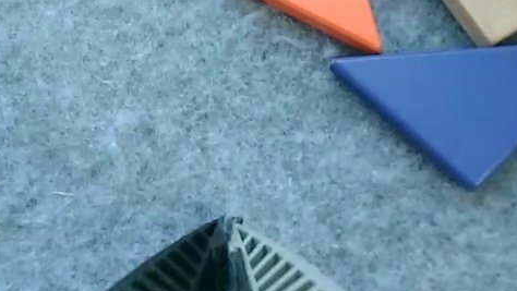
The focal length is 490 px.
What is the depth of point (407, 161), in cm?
13.0
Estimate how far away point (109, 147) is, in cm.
14.5
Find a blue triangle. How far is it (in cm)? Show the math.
Position in the image: (468, 106)
Opposite edges: (464, 50), (473, 187)
Size in the image = √((473 − 464)² + (187 − 50)²) = 137 px
True size ≈ 3.4 cm
Distance = focal length × true size / size in the image = 490 × 3.4 / 137 = 12.2 cm
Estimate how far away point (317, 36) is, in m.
0.136
